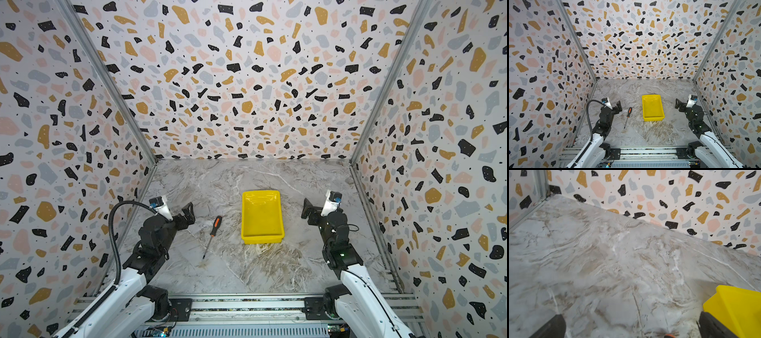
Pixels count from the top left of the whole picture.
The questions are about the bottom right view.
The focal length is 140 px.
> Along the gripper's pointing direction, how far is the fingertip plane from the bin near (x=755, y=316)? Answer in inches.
Approximately 6.8 in.
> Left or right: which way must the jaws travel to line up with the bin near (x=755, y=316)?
Right, I think.
